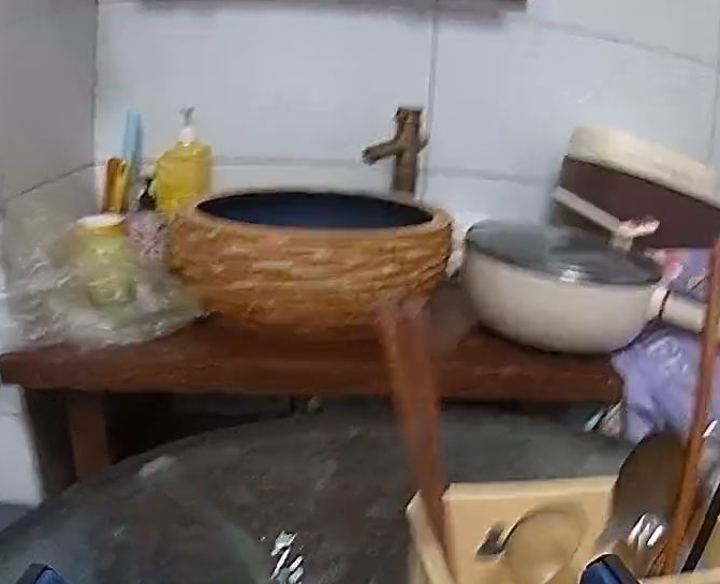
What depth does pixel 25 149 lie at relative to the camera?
80.8 cm

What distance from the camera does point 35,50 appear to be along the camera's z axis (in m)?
0.804

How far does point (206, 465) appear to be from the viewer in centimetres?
54.6

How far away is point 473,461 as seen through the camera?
588mm

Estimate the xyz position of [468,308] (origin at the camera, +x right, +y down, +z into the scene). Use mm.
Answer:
(165, 23, 993)

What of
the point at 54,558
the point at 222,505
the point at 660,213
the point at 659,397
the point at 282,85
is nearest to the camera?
the point at 54,558

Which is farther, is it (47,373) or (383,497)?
(47,373)

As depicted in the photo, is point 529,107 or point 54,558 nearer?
point 54,558

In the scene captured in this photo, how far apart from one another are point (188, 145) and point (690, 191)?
0.833m

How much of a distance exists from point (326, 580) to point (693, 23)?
1249 mm

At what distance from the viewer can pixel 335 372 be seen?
2.493 ft

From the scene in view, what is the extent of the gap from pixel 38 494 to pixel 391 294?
0.591 metres

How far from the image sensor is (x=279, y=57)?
3.616 feet

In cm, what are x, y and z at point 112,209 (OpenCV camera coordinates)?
(-42.1, -15.0, 106.9)

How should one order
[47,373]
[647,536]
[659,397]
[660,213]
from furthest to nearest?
[660,213]
[659,397]
[47,373]
[647,536]

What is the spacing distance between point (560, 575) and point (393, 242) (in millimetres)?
550

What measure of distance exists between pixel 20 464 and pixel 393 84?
87.5cm

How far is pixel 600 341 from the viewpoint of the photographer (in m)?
0.815

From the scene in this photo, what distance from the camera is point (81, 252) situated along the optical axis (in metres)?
0.817

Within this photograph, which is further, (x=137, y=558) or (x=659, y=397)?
(x=659, y=397)

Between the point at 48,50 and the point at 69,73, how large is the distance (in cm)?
10.1

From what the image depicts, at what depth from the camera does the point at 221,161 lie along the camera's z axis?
3.751 ft

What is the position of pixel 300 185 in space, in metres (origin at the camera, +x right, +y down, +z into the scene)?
(-0.104, -0.192, 1.170)
